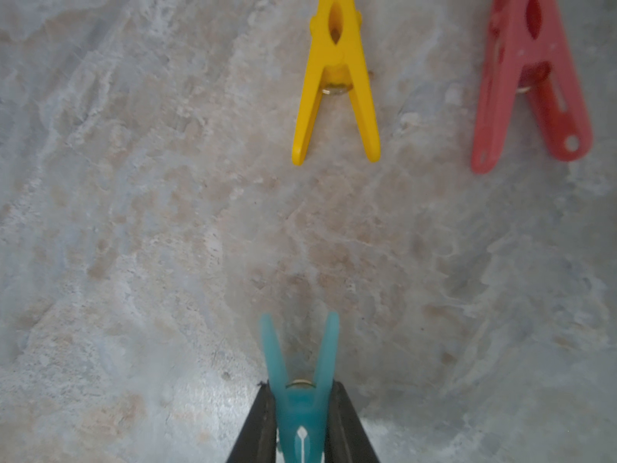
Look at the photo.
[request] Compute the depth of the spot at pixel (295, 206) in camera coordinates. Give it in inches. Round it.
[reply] It's about 4 inches away.
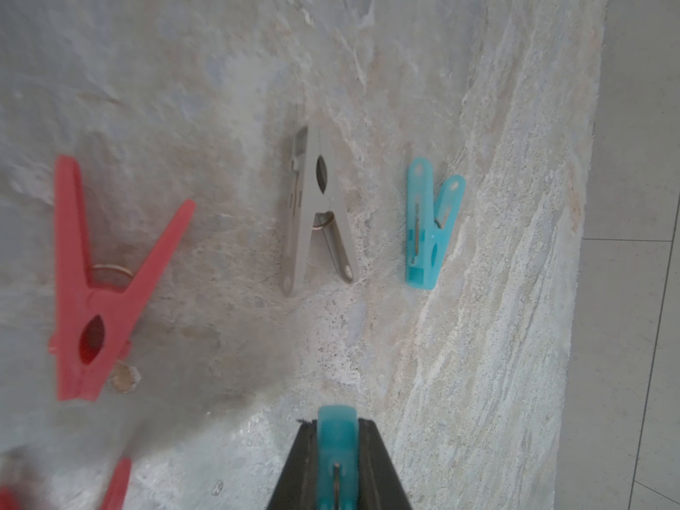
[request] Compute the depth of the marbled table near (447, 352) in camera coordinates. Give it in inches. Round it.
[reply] It's about 7 inches away.
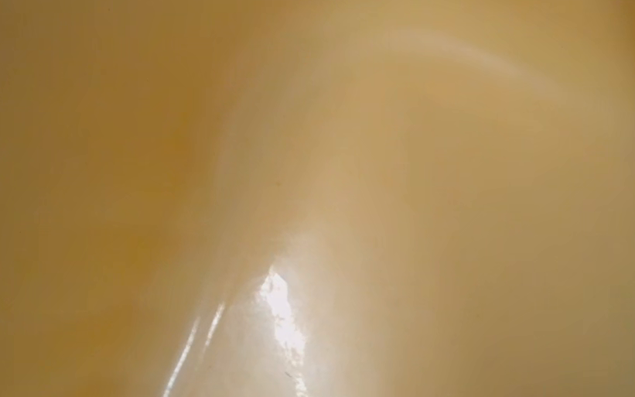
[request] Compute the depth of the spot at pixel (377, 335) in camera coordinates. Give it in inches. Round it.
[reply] It's about 4 inches away.
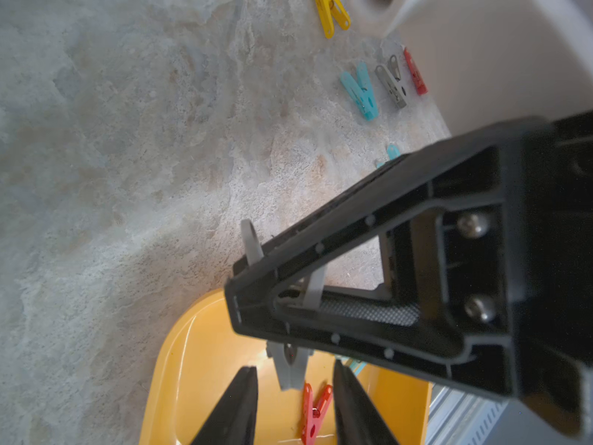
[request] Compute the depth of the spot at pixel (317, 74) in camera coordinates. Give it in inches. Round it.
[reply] It's about 10 inches away.
